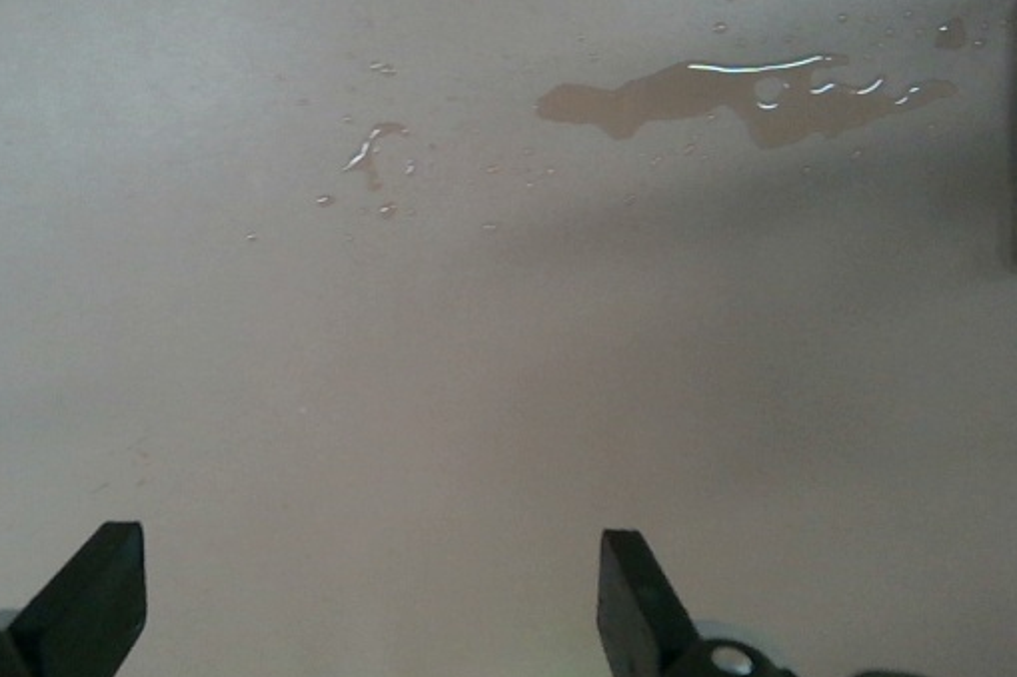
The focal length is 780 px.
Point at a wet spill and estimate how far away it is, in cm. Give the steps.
Pixel: (736, 98)
Opposite edges: (540, 116), (947, 93)
Size in pixels = sqrt((947 - 540)**2 + (116 - 93)**2) = 408 px
Real size ~ 27.2 cm
Distance = focal length * real size / size in pixels = 780 * 27.2 / 408 = 52.0 cm
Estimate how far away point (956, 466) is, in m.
0.587
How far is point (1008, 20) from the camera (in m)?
0.499
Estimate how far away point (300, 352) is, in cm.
56.1
